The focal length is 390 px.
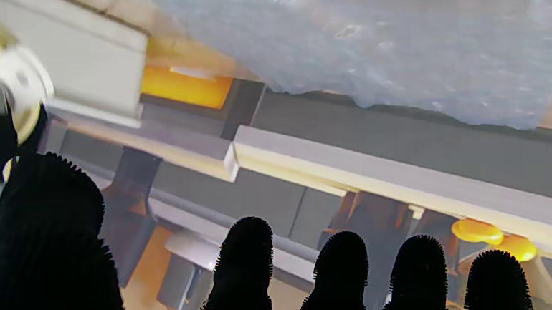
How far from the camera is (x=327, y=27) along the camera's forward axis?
35.9cm

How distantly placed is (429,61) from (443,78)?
40 mm

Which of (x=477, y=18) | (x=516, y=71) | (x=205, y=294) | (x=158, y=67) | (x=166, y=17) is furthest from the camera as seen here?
(x=158, y=67)

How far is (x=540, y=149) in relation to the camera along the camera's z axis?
445 millimetres

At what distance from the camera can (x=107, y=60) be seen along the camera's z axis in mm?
545

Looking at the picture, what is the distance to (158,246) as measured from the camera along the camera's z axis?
729 mm

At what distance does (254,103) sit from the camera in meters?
0.691

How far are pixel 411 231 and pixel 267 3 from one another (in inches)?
12.99

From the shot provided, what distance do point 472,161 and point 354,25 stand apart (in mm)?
265

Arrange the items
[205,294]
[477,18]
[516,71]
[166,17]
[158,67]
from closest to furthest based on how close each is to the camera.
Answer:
[477,18], [516,71], [166,17], [205,294], [158,67]

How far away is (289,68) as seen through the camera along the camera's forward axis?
1.737ft

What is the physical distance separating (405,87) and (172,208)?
1.558 feet

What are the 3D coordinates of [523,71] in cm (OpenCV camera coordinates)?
(20.8, -7.0, 31.6)

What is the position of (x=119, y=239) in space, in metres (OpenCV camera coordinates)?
(-0.305, 0.168, 0.789)

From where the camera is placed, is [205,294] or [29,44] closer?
[29,44]

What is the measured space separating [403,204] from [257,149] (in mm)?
260

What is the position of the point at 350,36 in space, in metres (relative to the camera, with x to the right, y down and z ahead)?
(0.069, -0.107, 0.361)

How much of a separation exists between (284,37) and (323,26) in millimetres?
72

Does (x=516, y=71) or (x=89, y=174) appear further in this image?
(x=89, y=174)

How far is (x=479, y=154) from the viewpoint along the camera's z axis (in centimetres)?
48.0

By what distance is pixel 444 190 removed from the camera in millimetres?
490

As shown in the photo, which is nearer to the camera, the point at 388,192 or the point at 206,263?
the point at 388,192

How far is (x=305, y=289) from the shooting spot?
55.5 cm
